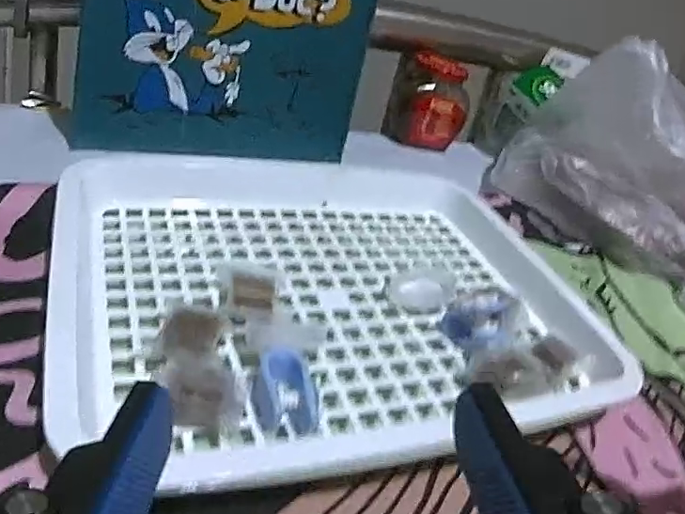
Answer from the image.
1. Compared with the white slotted tray located at (145, 227), is the jar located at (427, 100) down or up in the picture?
A. up
B. down
A. up
2. Is the 3.7 cm finger gap wide enough to fit the jar?
A. Yes
B. No
B. No
3. Toward the white slotted tray located at (145, 227): must the jar shift left or right in the frame?
A. left
B. right
A. left
4. Quick one: is the white slotted tray located at (145, 227) closer to the lens than the jar, or farther?
A. farther
B. closer
B. closer
